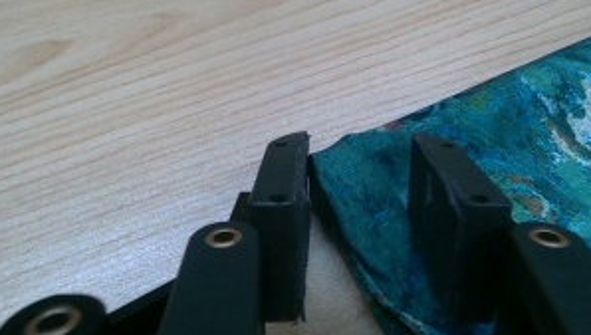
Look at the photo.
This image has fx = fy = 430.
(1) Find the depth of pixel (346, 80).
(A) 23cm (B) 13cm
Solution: B
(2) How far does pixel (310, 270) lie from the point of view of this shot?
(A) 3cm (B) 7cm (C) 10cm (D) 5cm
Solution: C
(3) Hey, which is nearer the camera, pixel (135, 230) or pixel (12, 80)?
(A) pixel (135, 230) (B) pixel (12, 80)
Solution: A
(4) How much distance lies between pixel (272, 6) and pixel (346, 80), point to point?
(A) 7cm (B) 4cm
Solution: B
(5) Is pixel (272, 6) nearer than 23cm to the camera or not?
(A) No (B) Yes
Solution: B
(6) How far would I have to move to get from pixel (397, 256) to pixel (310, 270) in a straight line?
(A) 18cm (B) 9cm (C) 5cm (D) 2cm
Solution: D
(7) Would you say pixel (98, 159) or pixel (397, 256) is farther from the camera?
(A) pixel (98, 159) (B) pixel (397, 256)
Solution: A
